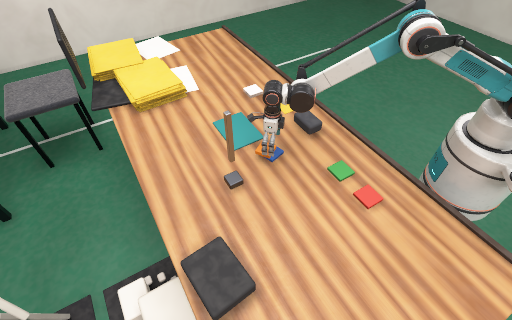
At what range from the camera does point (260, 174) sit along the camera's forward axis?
3.869 ft

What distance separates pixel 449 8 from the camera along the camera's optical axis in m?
3.960

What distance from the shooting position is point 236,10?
13.351 feet

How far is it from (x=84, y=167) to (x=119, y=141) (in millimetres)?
337

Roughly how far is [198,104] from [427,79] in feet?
8.697

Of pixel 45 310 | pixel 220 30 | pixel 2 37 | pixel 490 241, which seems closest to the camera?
pixel 490 241

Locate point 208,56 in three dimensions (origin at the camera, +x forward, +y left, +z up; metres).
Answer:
(1.836, 0.302, 0.658)

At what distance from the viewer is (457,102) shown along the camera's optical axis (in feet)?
9.040

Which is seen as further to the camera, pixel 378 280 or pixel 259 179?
pixel 259 179

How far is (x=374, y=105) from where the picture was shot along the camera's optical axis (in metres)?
2.728

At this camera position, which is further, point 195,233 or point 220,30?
point 220,30

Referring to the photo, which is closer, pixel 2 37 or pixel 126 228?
pixel 126 228

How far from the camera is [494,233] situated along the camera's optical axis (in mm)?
1830

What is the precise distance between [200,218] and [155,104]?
0.736 m

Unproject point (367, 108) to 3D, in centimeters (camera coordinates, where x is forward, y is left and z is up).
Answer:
(269.8, -104.1, 48.1)

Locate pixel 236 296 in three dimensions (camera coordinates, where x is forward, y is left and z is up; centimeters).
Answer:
(81.4, 5.5, -38.5)

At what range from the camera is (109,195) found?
6.689 feet

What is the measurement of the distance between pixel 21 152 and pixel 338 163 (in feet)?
8.208

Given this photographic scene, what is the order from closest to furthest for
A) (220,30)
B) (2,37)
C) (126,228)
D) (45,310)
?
(45,310) → (126,228) → (220,30) → (2,37)

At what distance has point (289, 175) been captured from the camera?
117.5 centimetres

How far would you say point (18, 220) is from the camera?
1.905 meters

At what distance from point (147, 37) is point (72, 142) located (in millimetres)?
1909

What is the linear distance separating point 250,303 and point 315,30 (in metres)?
3.754
